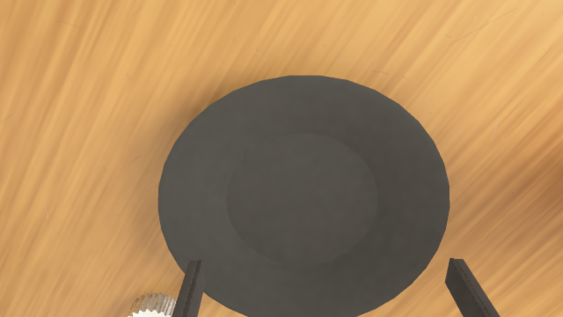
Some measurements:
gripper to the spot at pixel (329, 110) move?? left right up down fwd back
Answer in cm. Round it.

Right: 1 cm; up: 4 cm; forward: 6 cm.

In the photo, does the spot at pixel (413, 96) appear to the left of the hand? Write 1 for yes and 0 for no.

0

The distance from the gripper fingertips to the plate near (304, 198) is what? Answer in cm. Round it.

6 cm.

